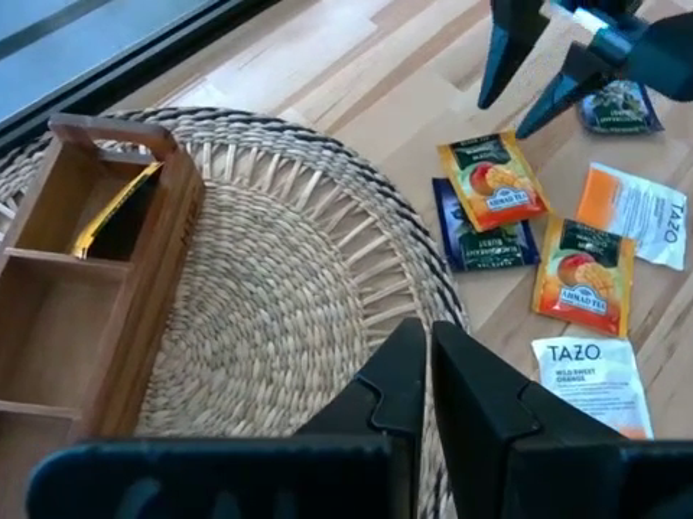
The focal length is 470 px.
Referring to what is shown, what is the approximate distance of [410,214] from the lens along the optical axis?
327 millimetres

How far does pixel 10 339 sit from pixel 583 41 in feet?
1.596

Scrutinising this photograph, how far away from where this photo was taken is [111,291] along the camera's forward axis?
0.296m

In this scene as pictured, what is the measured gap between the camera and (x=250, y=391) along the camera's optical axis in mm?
281

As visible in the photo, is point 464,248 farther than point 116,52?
No

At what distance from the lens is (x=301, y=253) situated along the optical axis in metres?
0.317

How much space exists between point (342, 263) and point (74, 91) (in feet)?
0.781

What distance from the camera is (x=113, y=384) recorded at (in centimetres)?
24.7

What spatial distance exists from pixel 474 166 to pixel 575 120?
10.6 cm

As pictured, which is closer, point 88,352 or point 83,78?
point 88,352

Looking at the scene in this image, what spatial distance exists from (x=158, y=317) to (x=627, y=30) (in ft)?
1.034

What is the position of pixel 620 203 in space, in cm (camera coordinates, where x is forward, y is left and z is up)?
(33.3, -20.6, 4.2)

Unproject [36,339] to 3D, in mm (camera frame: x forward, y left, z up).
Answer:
(288, 179, -47)

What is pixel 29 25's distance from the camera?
1.583 m

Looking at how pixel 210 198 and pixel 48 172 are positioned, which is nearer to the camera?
pixel 48 172

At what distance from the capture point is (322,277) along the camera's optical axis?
12.20 inches

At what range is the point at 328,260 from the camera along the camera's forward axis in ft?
1.033
